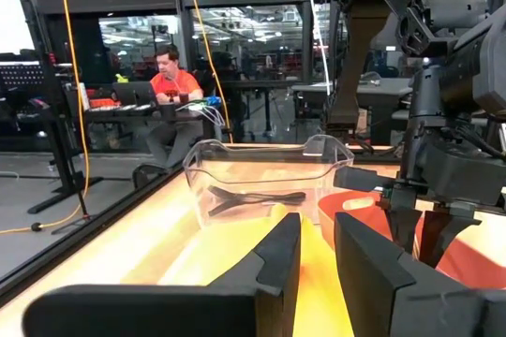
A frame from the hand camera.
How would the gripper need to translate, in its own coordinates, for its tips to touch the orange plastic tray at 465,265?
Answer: right: 18.3 cm / down: 15.3 cm / forward: 17.8 cm
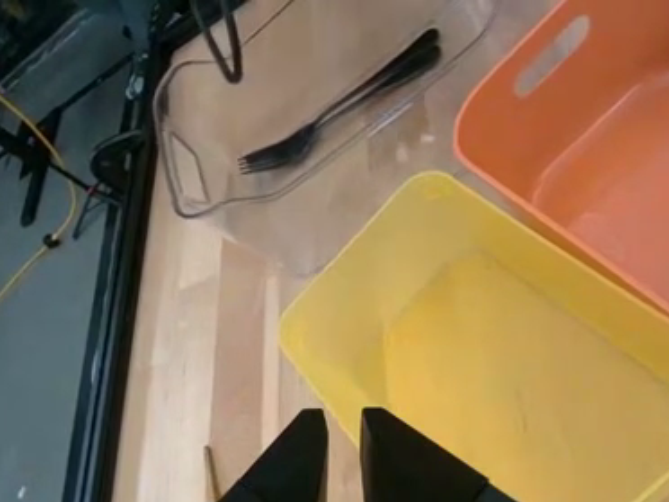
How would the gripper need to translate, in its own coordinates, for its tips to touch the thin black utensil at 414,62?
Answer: right: 8.5 cm / up: 9.6 cm / forward: 38.1 cm
